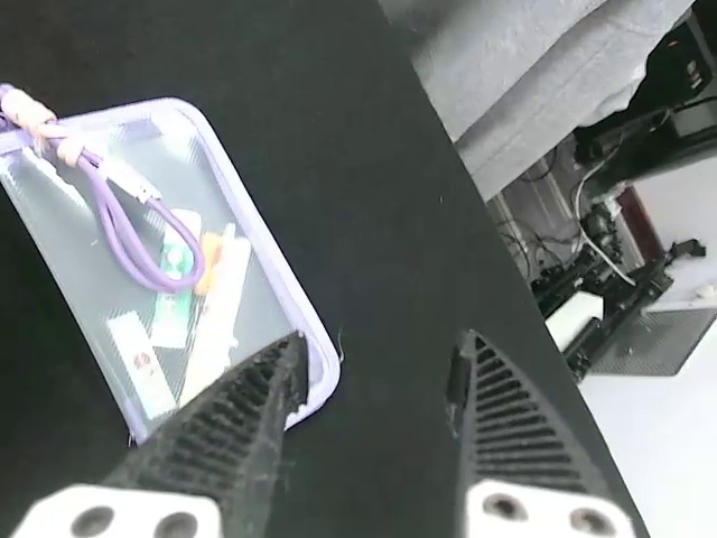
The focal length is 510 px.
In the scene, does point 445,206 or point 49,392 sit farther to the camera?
point 445,206

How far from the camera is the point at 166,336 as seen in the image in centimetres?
31.1

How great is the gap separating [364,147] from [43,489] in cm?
30.6

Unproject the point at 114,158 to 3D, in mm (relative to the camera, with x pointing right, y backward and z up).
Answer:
(-146, -313, 66)

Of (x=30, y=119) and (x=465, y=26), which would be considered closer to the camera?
(x=30, y=119)

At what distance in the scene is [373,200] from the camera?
0.400m

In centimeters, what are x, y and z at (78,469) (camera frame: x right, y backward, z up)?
(-15.1, -28.0, -11.2)

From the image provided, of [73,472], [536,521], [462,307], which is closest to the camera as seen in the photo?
[536,521]

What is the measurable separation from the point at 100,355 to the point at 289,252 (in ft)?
0.443

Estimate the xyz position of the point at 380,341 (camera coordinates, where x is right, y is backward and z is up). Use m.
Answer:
(0.021, -0.383, -0.057)

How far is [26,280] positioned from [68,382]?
6.1 cm

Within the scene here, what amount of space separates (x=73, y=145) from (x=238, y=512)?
0.919 feet

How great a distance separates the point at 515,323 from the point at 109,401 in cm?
32.4

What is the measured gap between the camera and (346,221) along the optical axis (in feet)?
1.265

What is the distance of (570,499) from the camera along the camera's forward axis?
0.076 m

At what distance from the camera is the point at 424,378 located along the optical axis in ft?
1.296

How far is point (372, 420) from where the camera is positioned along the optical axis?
368 millimetres

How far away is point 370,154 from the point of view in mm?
404

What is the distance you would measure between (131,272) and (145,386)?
0.068 metres

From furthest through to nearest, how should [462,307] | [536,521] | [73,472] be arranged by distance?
1. [462,307]
2. [73,472]
3. [536,521]

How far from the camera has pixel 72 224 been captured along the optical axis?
11.67 inches

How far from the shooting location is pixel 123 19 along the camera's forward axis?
326 mm

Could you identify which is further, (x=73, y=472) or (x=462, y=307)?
(x=462, y=307)
